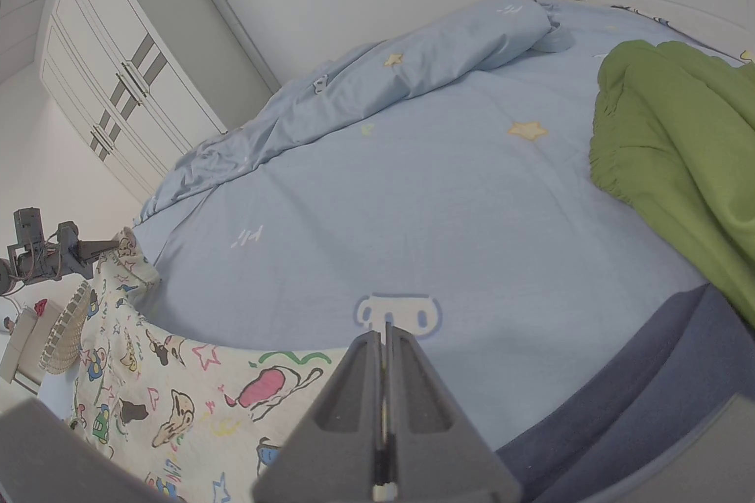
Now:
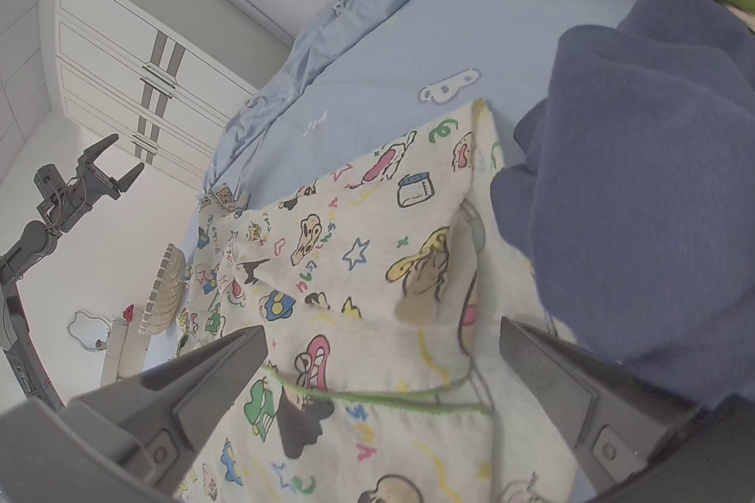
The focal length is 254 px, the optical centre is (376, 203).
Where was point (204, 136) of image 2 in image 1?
[161, 154]
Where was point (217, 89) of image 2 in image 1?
[186, 113]
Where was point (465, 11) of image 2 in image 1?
[450, 172]
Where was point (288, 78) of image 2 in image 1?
[247, 145]
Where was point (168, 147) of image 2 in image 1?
[123, 151]
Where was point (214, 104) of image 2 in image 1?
[179, 126]
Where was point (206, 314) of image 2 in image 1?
[92, 410]
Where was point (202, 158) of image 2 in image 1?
[153, 175]
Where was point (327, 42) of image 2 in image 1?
[295, 122]
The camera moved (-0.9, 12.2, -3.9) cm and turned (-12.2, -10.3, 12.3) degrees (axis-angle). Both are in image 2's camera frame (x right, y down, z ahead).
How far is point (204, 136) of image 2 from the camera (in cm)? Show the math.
Same point in image 1: (161, 154)
Lens distortion: too large to triangulate
Depth by eye ≈ 151.8 cm
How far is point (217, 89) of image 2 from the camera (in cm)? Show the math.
Same point in image 1: (186, 113)
Lens distortion: too large to triangulate
Depth by eye ≈ 119.9 cm
